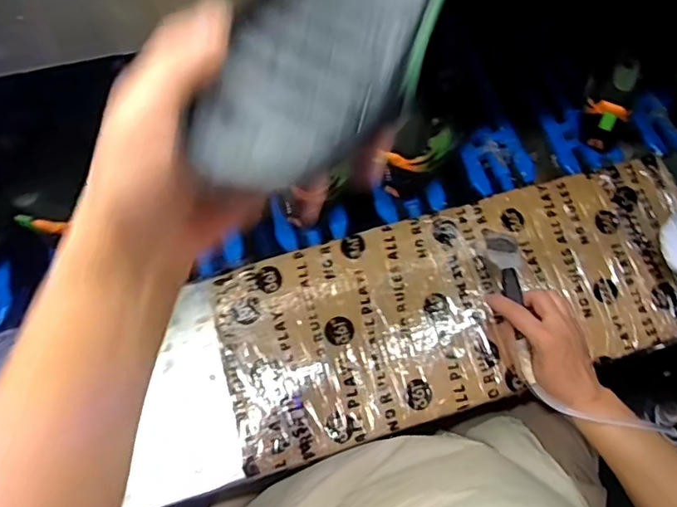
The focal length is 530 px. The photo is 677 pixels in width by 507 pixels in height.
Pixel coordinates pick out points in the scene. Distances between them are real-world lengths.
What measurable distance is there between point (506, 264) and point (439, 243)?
0.098 meters

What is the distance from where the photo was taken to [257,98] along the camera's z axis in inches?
11.20

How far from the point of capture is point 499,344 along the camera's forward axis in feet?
1.951

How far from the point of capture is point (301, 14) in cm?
28.9

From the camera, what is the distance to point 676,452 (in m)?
0.457

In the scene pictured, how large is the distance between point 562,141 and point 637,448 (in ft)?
1.481

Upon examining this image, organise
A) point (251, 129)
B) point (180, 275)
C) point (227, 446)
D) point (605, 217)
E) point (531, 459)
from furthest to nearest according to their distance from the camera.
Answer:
point (605, 217), point (227, 446), point (531, 459), point (180, 275), point (251, 129)

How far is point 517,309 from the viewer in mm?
538

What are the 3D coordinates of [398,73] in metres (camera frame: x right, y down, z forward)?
(0.034, -0.099, 0.290)

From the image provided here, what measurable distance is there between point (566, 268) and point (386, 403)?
27.7 cm

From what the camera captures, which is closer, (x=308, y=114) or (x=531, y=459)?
(x=308, y=114)

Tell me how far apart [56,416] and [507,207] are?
0.537 meters

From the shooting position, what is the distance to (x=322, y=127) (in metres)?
0.286

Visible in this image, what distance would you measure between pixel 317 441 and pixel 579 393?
0.917 ft

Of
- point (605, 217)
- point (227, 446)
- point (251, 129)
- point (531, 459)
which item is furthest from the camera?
point (605, 217)

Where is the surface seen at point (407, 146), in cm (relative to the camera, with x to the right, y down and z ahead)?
(8.5, -13.0, 63.9)

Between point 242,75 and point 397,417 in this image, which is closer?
point 242,75

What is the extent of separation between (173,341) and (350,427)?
0.743 ft

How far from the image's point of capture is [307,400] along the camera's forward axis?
1.929ft

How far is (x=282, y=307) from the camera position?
627 mm

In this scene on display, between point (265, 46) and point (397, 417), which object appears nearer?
point (265, 46)

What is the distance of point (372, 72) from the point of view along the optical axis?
28.9cm

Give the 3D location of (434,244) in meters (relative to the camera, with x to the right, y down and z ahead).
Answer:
(0.121, -0.011, 0.647)
